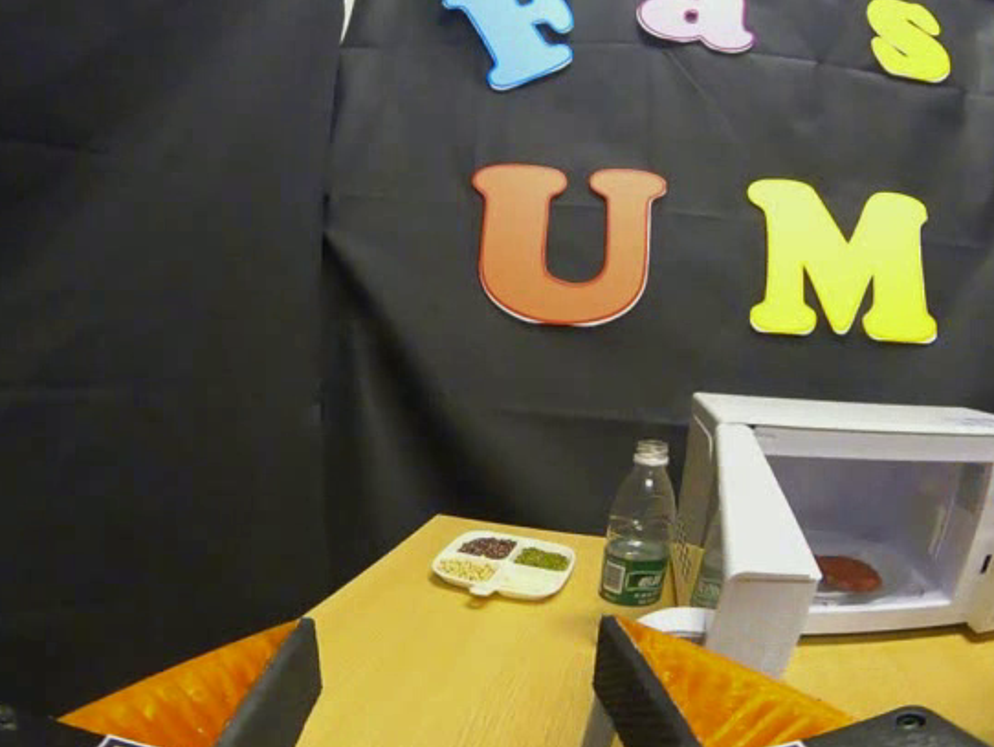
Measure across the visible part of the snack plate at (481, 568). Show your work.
True size ~ 14.9 cm
Edges: (434, 557), (569, 574)
Size in the image = sqrt((569 - 434)**2 + (574 - 557)**2) = 136 px
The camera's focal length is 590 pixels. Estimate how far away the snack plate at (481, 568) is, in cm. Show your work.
Distance from the camera = focal length * true size / size in the image = 590 * 14.9 / 136 = 64.6 cm
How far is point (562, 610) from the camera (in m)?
0.524
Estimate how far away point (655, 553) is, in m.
0.447
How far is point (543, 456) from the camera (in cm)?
88.1
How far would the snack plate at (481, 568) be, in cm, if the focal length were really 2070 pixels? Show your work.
Distance from the camera = focal length * true size / size in the image = 2070 * 14.9 / 136 = 226.8 cm
